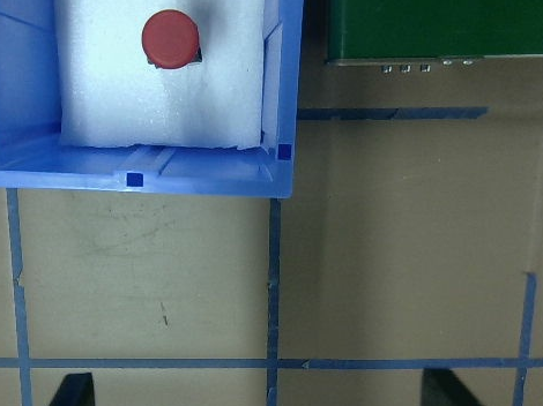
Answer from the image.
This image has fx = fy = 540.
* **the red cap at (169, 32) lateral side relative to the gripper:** left
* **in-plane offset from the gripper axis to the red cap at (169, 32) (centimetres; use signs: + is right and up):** -4, 14
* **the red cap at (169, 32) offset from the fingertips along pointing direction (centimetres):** 21
